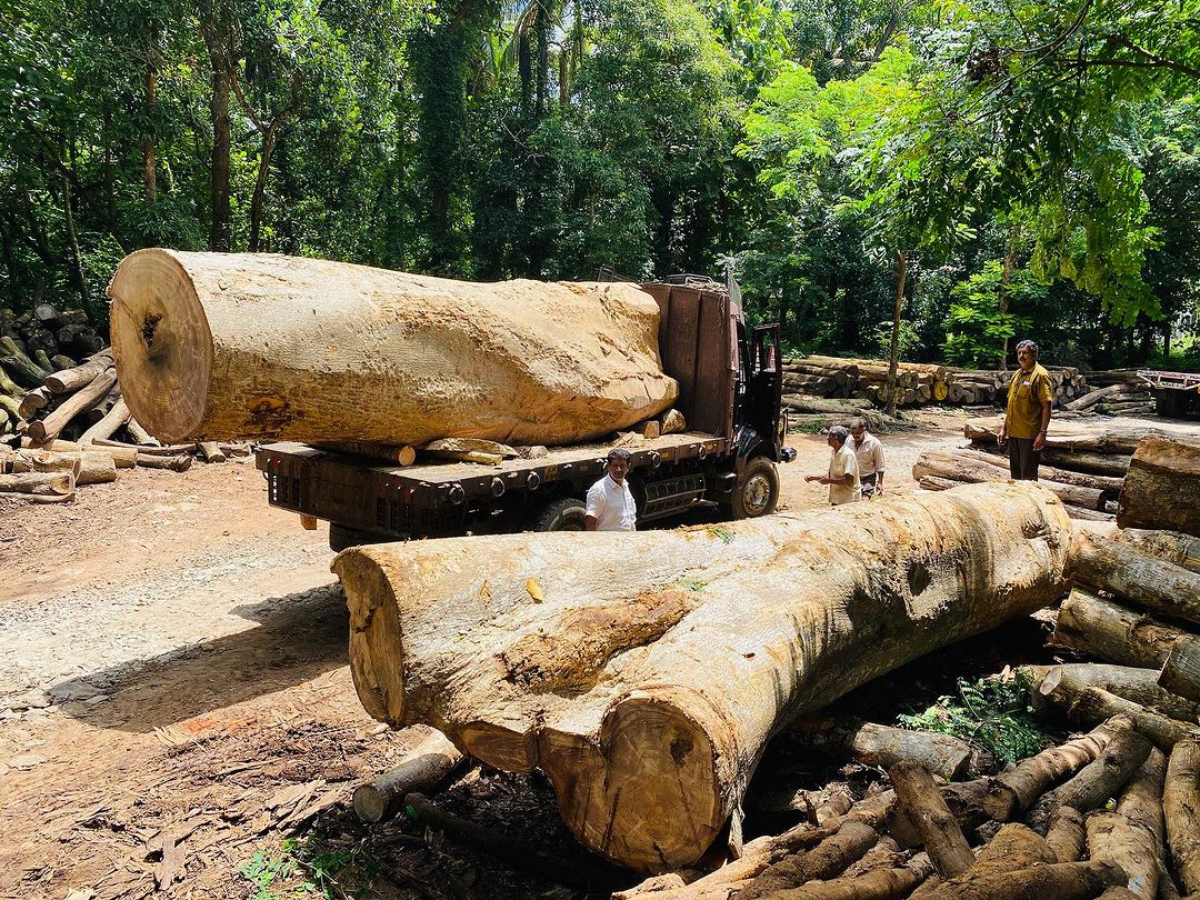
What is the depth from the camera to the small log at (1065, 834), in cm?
291.4
